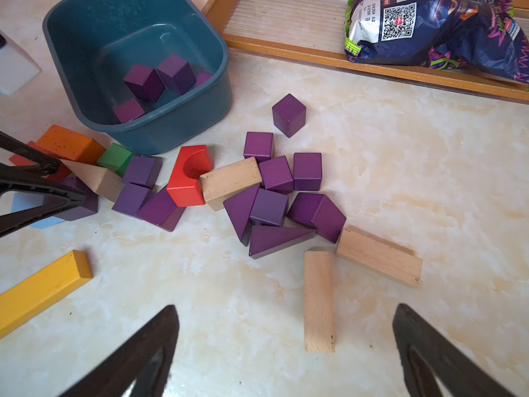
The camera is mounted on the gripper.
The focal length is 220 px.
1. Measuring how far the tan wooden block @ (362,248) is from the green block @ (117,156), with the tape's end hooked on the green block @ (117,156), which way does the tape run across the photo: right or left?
right
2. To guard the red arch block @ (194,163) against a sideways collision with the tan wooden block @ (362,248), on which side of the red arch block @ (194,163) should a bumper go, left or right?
right
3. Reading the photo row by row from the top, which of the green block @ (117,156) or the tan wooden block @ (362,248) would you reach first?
the green block
